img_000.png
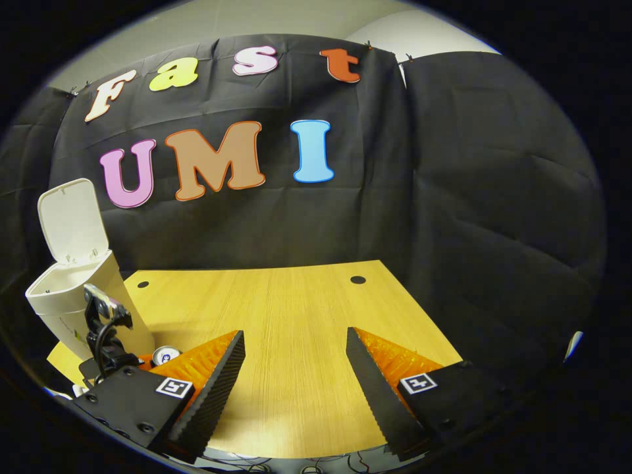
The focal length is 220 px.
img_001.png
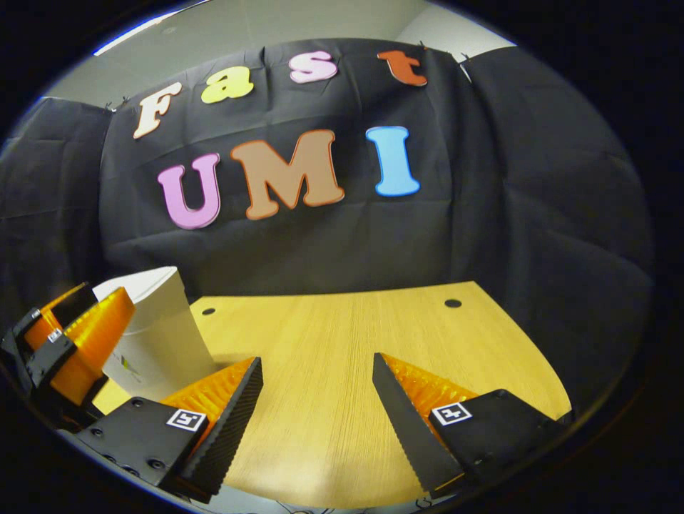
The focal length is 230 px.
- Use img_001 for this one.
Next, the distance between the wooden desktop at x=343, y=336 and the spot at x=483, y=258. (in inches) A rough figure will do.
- 25 inches
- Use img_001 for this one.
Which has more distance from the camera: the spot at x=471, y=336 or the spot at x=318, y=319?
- The spot at x=318, y=319
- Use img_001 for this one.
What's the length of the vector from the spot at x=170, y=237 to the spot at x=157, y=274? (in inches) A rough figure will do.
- 24 inches
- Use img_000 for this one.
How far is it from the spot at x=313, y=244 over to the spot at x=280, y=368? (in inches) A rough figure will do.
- 23 inches
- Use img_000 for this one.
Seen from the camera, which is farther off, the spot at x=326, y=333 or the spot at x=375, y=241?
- The spot at x=375, y=241
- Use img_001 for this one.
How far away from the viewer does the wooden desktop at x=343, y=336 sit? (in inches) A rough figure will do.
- 21 inches
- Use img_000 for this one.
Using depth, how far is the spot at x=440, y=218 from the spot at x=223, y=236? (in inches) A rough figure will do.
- 34 inches
